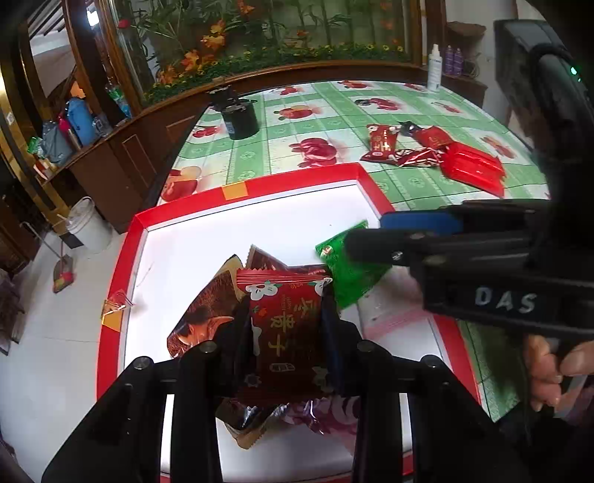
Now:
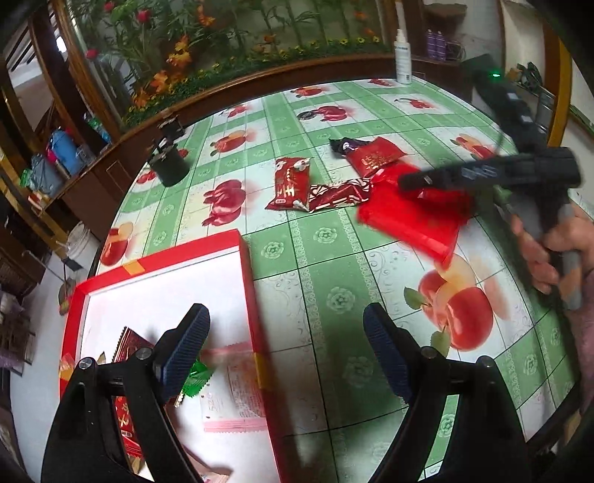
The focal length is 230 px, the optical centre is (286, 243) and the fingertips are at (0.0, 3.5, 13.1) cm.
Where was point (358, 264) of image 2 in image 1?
[445, 202]
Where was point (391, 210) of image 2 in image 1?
[468, 168]
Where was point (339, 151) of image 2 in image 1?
[406, 130]
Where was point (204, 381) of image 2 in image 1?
[360, 290]
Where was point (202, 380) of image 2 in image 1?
[358, 289]
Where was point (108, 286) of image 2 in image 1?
[184, 216]
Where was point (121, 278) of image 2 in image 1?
[210, 205]
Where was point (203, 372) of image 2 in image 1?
[357, 282]
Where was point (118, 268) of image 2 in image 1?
[210, 191]
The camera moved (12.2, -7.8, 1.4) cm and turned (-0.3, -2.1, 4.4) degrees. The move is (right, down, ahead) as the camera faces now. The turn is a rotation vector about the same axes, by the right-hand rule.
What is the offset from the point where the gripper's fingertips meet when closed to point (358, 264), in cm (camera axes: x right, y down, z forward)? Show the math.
Same point in image 1: (445, 202)
Lens distortion: too large to triangulate
Depth by eye ≈ 18.9 cm
Right of the camera ≈ 6.2 cm
Down from the camera ≈ 1.8 cm
Offset = (right, down, depth) - fingertips = (6.2, 1.8, 18.9) - (0.0, 3.5, 13.1) = (6.2, -1.7, 5.8) cm
If I closed now, would that point be between the fingertips? no
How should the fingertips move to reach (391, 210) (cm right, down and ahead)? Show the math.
Same point in image 1: (468, 168)
Lens distortion: too large to triangulate
Depth by eye ≈ 19.8 cm
Right of the camera ≈ 9.9 cm
Down from the camera ≈ -3.1 cm
Offset = (right, down, depth) - fingertips = (9.9, -3.1, 19.8) - (0.0, 3.5, 13.1) = (9.9, -6.6, 6.7) cm
If I closed now, would that point be between the fingertips? no
